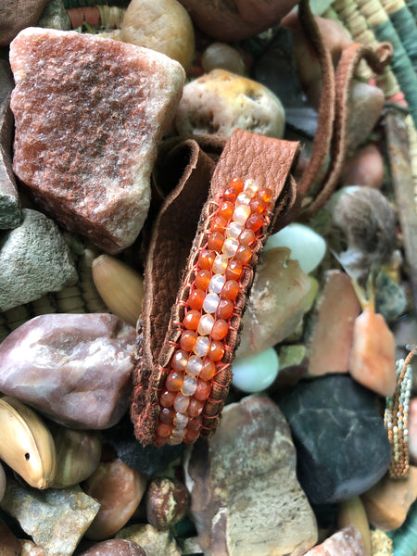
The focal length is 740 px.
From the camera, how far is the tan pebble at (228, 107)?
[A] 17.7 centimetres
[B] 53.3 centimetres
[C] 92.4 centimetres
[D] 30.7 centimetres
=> A
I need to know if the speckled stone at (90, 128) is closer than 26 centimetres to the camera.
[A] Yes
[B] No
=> A
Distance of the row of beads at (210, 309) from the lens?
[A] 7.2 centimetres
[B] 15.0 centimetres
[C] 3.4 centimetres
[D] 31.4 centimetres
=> B
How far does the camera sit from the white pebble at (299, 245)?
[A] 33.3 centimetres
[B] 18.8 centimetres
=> B
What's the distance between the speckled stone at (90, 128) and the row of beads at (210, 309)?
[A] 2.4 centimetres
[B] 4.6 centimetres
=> B
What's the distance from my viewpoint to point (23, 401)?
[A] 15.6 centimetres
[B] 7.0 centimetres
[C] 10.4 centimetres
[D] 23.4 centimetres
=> A
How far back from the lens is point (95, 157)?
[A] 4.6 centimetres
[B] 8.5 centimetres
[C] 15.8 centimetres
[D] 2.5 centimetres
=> C
